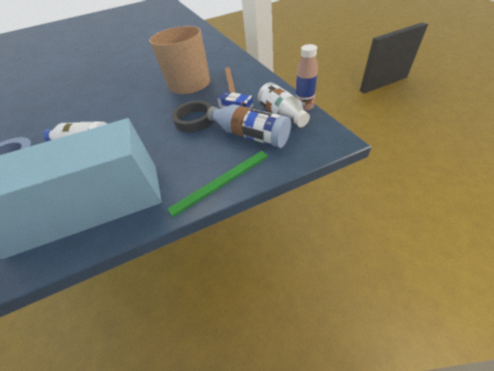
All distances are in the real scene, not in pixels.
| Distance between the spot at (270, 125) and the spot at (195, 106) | 0.24m |
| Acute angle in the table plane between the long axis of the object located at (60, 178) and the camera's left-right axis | 21 deg |
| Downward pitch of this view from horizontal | 49 deg |
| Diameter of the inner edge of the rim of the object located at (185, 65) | 0.13m |
